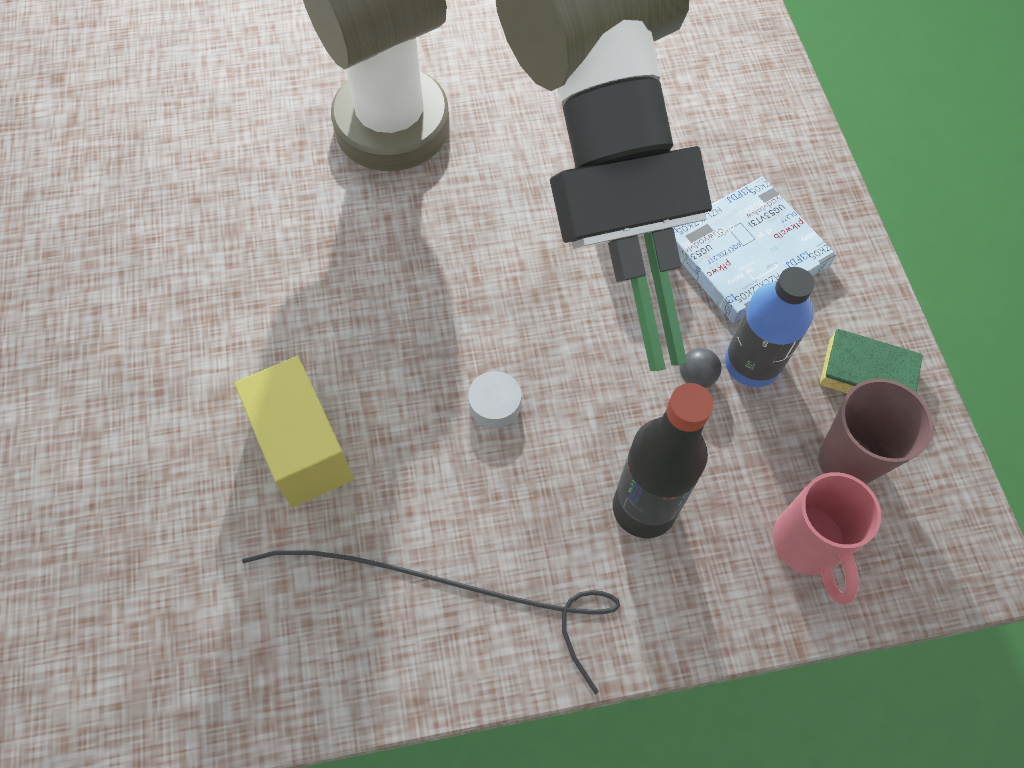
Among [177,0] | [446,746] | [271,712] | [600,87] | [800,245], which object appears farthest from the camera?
[446,746]

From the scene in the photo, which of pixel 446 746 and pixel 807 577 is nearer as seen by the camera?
pixel 807 577

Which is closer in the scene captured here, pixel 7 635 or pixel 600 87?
pixel 600 87

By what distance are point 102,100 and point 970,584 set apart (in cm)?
104.5

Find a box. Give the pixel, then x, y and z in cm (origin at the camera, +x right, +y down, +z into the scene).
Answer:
[748,246], at (24.6, -14.3, 94.3)

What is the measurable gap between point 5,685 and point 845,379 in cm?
79.9

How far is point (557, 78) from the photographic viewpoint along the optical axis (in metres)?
0.66

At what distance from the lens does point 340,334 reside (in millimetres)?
917

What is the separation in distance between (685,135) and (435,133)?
11.22 inches

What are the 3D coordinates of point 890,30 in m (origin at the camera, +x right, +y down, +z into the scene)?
(0.864, -0.807, 2.073)

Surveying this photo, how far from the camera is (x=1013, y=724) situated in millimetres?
1420

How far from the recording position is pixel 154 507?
2.742 feet

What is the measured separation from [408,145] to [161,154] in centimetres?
28.2

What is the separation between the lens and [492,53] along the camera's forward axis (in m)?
1.09

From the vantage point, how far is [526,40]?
676 millimetres

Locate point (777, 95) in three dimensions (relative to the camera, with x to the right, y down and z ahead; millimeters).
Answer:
(311, -338, 1063)

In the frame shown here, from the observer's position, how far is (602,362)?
90.6cm

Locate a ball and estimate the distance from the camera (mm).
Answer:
(701,367), 863 mm

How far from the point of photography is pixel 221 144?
40.24 inches
